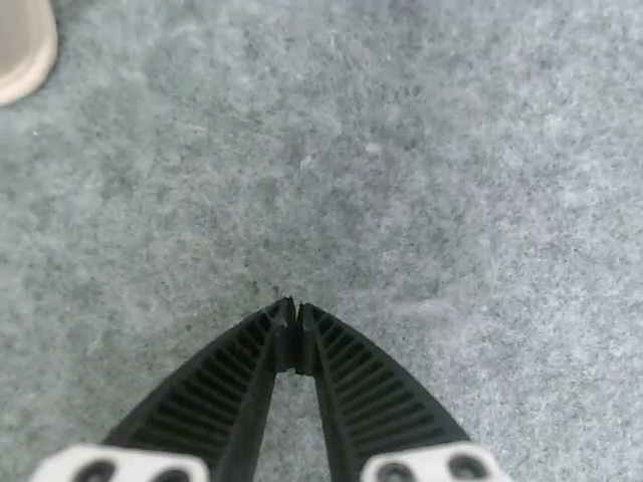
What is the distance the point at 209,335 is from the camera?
12.9 cm

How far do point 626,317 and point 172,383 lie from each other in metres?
0.150

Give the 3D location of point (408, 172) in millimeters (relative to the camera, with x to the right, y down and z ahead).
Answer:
(28, -20, 140)

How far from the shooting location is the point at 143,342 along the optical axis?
12.6 cm

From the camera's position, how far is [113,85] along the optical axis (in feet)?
0.399

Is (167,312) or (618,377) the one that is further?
(618,377)

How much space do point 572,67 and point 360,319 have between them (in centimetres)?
10.7

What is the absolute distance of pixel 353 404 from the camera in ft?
0.295

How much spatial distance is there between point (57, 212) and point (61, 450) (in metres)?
0.064

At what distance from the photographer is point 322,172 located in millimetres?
134

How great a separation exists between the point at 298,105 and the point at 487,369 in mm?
101

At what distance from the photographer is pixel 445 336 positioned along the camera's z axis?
0.144 m

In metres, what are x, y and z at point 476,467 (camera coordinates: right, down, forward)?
(0.025, 0.036, 0.072)

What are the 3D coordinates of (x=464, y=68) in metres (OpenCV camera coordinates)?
(0.046, -0.052, 0.142)

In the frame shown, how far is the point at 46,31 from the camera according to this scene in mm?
116

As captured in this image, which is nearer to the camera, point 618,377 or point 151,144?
point 151,144

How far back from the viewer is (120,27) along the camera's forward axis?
4.78 inches

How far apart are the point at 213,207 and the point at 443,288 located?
0.245 feet

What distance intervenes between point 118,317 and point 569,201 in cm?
14.3

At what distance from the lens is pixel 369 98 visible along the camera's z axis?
0.136 metres

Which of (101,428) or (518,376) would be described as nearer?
(101,428)
